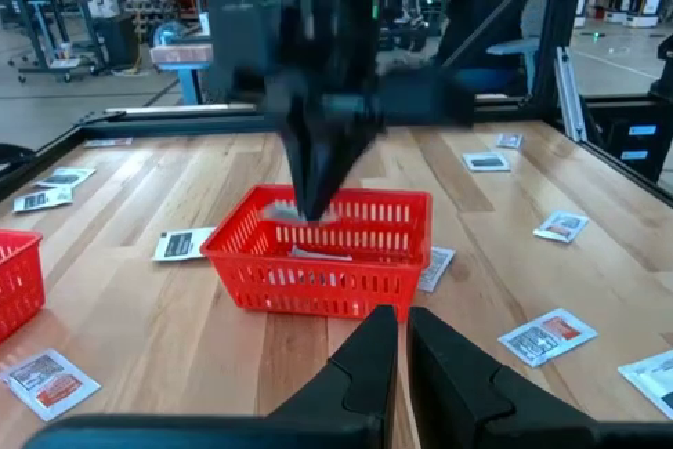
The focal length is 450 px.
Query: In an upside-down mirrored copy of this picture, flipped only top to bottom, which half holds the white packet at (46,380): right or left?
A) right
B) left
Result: B)
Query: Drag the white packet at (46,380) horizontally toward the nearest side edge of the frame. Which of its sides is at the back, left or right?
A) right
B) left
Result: A)
